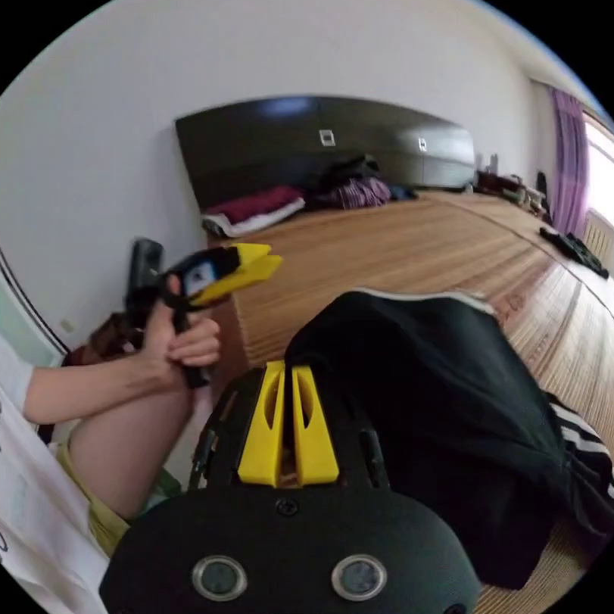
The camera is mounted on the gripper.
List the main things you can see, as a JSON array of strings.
["bed with a dark headboard", "black garment with white stripes", "pile of folded clothes", "purple curtain", "window", "person holding a gripper with yellow fingers", "white wall"]

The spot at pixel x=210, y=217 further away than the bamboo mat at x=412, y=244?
yes

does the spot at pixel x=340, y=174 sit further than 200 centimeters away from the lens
no

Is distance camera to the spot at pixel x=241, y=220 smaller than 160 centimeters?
yes

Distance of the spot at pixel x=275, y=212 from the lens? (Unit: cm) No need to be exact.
79 centimeters

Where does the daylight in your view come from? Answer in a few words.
A window on the right

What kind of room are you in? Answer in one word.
Bedroom

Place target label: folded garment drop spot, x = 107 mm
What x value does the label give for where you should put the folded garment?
107 mm

